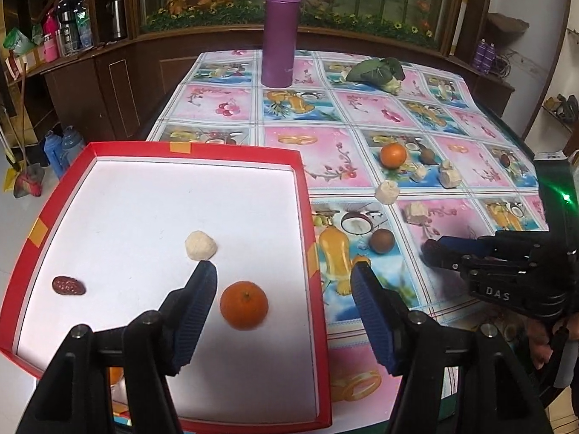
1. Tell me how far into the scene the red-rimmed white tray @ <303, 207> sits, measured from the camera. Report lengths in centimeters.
I'd say 24.2 centimeters.
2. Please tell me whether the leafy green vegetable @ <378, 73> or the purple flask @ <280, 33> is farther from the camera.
It's the leafy green vegetable.
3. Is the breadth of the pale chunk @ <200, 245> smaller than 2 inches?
yes
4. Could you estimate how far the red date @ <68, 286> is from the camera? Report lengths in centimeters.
About 15.2 centimeters.
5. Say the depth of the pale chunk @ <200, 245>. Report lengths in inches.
It's about 7.8 inches away.
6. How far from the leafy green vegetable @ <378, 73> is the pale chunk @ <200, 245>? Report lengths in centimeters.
It's about 52.1 centimeters.
